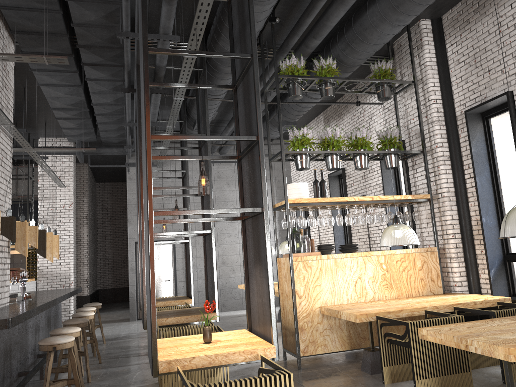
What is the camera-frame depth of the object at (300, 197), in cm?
646.3
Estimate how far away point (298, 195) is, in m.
6.447
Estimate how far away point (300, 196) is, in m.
6.446
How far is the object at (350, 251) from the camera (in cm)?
651.2
